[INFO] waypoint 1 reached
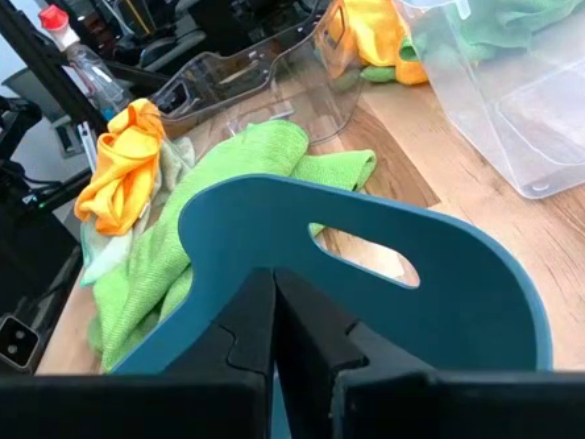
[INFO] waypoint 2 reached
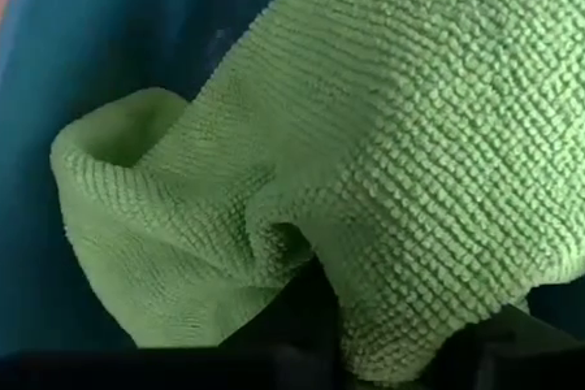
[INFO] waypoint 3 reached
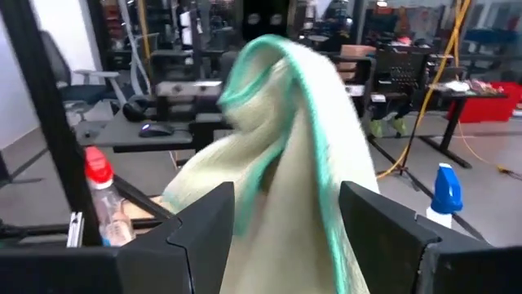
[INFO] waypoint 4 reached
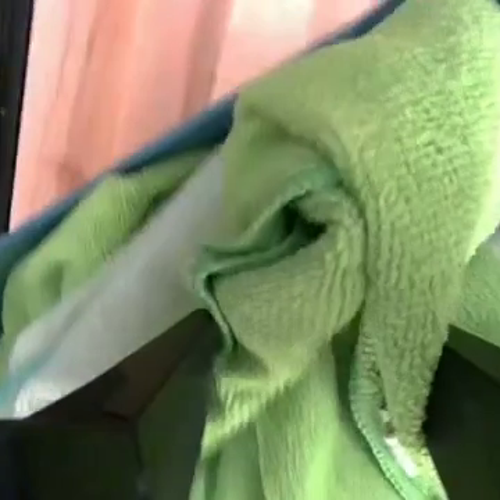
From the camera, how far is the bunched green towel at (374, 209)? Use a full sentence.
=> The estimated depth of the bunched green towel at (374, 209) from the camera is 8.1 centimetres.
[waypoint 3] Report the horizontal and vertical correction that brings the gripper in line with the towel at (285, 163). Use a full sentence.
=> Lining up the fingers on the towel at (285, 163) means moving them 0.2 centimetres to the left and 0.3 centimetres up.
